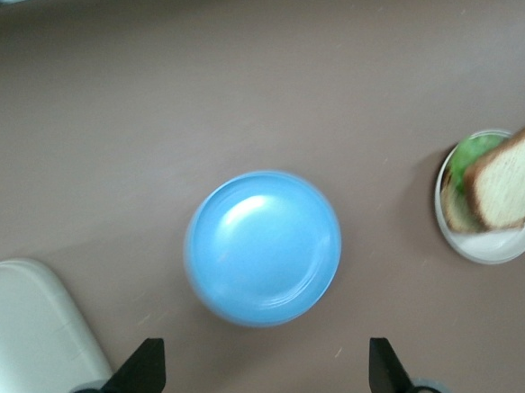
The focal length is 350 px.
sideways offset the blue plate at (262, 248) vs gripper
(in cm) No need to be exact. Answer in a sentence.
The arm's lateral step to align the jaws with the blue plate at (262, 248) is 3 cm to the left.
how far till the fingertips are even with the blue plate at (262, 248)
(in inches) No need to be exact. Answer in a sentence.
The blue plate at (262, 248) lies ahead of the gripper tips, along the gripper axis, by 12 in.
